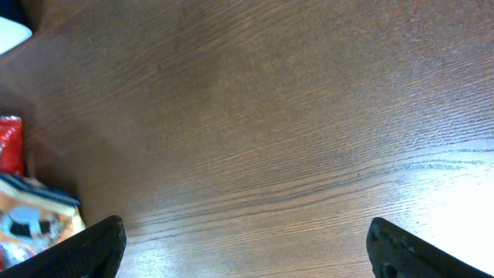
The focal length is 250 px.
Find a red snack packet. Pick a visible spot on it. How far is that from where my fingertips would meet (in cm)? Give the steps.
Where the fingertips would meet: pixel (244, 230), depth ≈ 9.5 cm
Red snack packet: pixel (12, 124), depth ≈ 31.9 cm
Forward = object depth - fingertip depth = 31.9 - 9.5 = 22.4 cm
Right of the fingertips ≈ -29.9 cm
Down from the fingertips ≈ -5.2 cm
Total distance = sqrt(forward^2 + right^2 + down^2) = sqrt(22.4^2 + (-29.9)^2 + (-5.2)^2) = 37.7 cm
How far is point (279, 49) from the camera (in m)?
0.225
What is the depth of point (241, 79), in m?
0.239
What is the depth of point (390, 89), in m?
0.209
